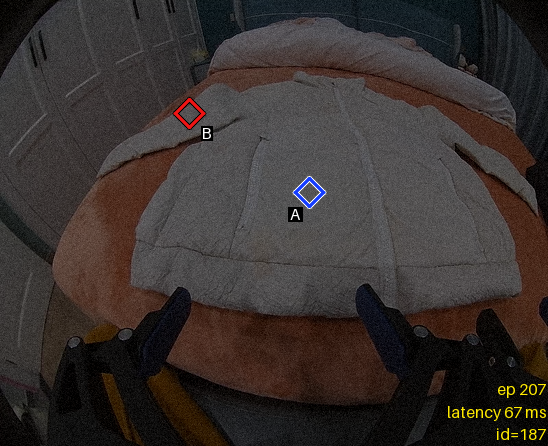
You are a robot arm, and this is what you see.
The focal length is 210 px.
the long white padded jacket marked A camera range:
23.4 cm.
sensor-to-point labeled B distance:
43.5 cm.
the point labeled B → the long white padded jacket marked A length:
40.0 cm.
